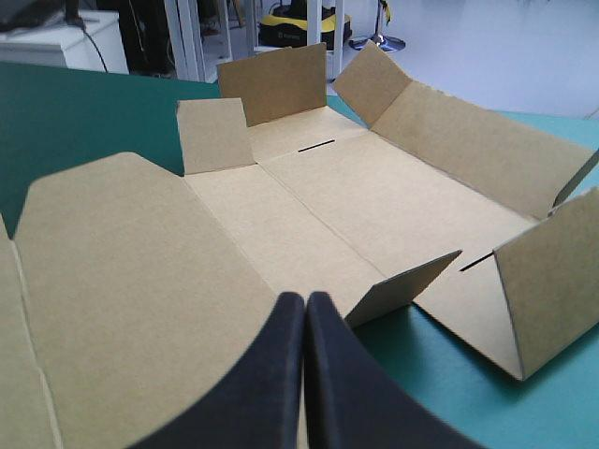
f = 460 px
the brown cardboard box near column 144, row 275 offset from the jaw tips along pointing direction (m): 0.259
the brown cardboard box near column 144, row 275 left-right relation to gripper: left
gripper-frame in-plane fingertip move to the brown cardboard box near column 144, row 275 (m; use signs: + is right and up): (-0.139, -0.133)
